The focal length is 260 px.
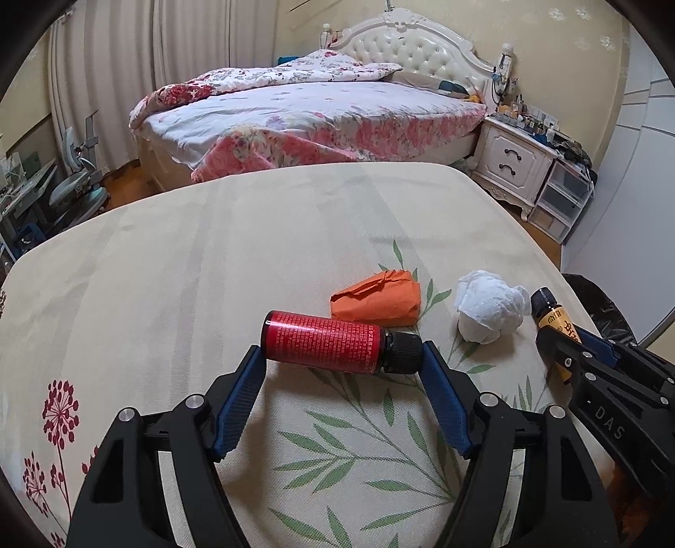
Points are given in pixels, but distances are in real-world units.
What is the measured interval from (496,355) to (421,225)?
124mm

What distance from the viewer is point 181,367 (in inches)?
4.68

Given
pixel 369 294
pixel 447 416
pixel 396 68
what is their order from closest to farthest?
1. pixel 447 416
2. pixel 369 294
3. pixel 396 68

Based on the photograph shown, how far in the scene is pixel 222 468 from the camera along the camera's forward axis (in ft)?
0.289

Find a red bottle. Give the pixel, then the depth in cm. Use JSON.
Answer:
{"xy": [325, 344], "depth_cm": 10.6}

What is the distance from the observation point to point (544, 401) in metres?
0.112

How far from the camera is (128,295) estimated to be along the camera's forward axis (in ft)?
0.476

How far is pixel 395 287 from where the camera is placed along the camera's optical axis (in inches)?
5.77

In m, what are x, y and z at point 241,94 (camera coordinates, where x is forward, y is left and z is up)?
(0.764, 0.393, 0.746)

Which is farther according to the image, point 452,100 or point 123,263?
point 452,100

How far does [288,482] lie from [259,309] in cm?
9.8

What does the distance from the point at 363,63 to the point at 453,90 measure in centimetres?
104.0

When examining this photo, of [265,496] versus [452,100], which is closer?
[265,496]

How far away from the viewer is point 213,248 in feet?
0.591

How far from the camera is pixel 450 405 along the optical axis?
76 mm

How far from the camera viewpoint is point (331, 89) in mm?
841

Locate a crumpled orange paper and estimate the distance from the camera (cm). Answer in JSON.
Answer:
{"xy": [380, 302], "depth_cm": 14.2}

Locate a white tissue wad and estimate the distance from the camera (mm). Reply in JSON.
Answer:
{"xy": [492, 306], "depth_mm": 120}

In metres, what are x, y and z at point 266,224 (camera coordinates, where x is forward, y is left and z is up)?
(0.200, 0.061, 0.047)

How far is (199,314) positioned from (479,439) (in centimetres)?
15.6
